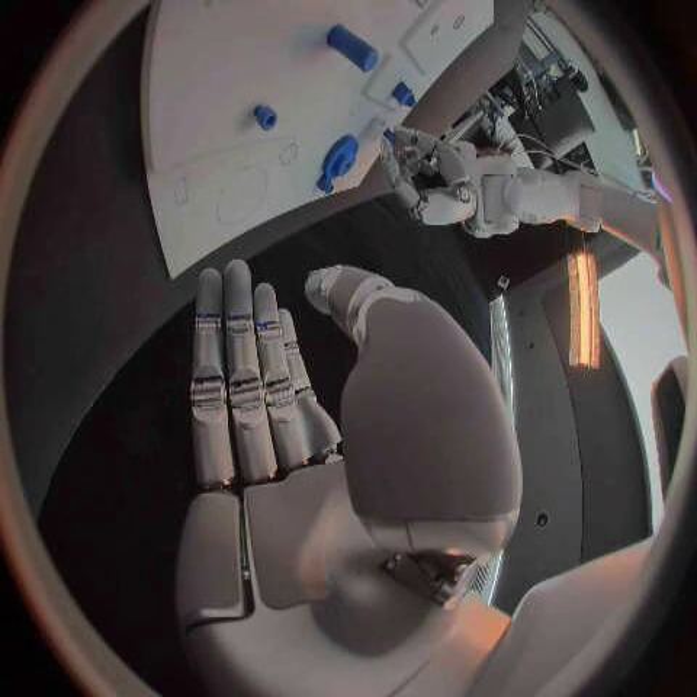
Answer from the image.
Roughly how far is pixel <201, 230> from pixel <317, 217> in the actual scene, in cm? 29.5 cm
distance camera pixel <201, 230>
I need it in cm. 15.0 cm
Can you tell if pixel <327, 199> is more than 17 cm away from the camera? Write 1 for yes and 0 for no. 1
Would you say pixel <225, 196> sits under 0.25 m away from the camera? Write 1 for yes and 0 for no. 1
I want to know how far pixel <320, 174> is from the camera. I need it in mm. 245 mm
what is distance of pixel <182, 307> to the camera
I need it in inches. 8.4 in
